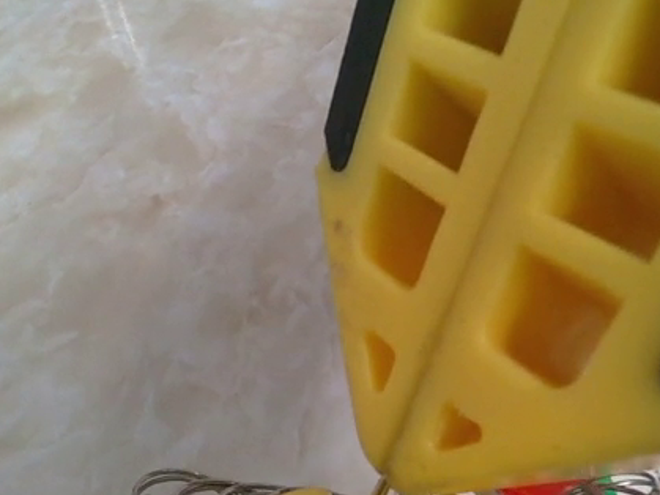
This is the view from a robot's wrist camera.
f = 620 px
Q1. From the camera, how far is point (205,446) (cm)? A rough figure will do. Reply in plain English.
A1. From the lens, point (205,446) is about 24cm away.

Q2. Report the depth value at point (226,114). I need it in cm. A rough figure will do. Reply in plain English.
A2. Along the camera's viewing axis, point (226,114) is 37cm out.

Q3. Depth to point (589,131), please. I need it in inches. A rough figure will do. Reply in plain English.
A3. Point (589,131) lies at roughly 2in from the camera.

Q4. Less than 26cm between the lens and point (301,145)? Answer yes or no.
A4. no

